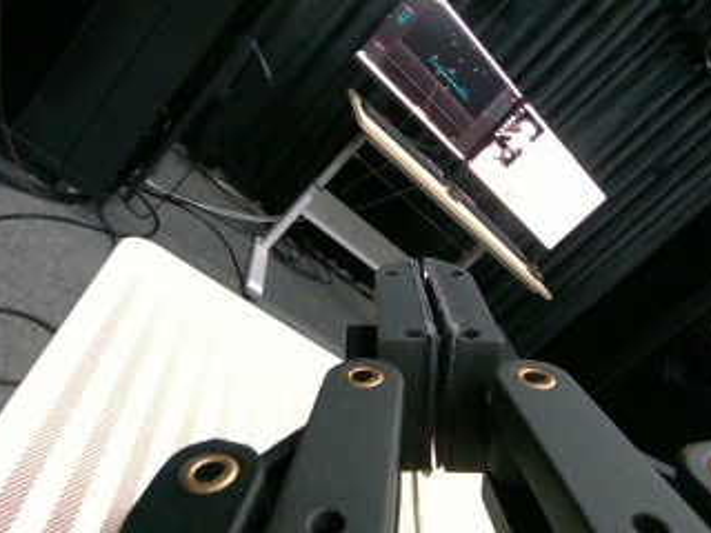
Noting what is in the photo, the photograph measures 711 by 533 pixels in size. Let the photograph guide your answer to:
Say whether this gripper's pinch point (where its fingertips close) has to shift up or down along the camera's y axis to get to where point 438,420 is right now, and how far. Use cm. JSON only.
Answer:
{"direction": "down", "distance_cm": 1.9}

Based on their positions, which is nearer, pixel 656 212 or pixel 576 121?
pixel 576 121

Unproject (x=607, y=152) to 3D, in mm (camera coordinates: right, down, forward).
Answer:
(1247, -566, 2324)

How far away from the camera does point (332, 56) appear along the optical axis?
206.7cm

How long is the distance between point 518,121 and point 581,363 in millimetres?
979

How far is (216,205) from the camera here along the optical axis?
2.134m

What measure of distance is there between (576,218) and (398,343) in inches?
91.21

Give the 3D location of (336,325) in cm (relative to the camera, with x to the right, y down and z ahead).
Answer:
(-8.1, 25.9, 212.7)

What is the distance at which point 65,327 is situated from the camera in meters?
0.296

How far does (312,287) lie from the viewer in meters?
2.224

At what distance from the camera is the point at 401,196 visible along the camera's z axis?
225.7 cm

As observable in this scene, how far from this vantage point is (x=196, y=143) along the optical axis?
2193mm

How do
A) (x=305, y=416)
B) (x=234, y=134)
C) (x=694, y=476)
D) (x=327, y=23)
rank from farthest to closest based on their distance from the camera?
(x=234, y=134)
(x=327, y=23)
(x=305, y=416)
(x=694, y=476)

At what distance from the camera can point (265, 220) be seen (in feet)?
7.180

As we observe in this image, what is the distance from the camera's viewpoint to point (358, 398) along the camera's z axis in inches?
2.61

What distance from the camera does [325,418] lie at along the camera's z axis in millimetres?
62

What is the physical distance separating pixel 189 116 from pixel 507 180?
4.316 feet

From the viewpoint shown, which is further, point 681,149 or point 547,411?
point 681,149

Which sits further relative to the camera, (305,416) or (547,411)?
(305,416)

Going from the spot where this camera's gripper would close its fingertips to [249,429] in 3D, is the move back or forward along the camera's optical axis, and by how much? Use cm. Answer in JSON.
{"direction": "forward", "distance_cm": 22.7}

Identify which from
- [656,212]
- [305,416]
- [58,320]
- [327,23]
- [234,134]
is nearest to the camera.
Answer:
[305,416]

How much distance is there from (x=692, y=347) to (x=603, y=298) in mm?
364

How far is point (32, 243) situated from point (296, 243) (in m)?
1.328

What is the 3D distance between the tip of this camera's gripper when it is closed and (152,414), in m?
0.241

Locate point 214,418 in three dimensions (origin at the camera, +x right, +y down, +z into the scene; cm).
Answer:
(-9.4, 10.1, 32.5)

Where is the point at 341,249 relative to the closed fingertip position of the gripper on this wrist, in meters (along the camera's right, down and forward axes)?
(-0.088, -0.096, 2.456)

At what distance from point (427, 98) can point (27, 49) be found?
4.165 feet
